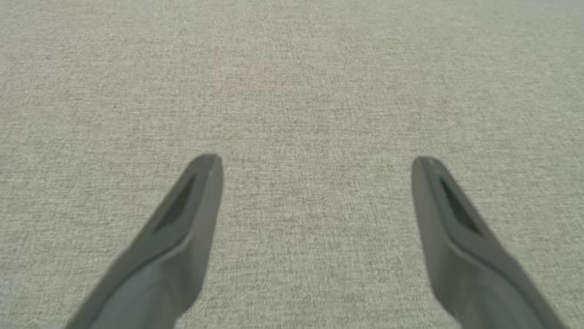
Is the point at <477, 173> set back farther from the camera than the point at <507, 85>? no
Is the point at <1, 81> set back farther from the camera than the point at <226, 326>? yes
Is the point at <331, 144> set back farther from the camera than the point at <329, 73>? no
What's the spatial distance between the point at <329, 73> and the point at <1, 81>? Roughly is fine. 20 cm
From the camera, how far is the point at <140, 33>? Roughly is fine. 32 cm
How far apart, point to point, are the point at <507, 85> and the point at <331, 144>? Roughly is fine. 13 cm
If I drew a straight line from the point at <140, 33> to the point at <226, 326>, how long would it be? Roughly is fine. 23 cm
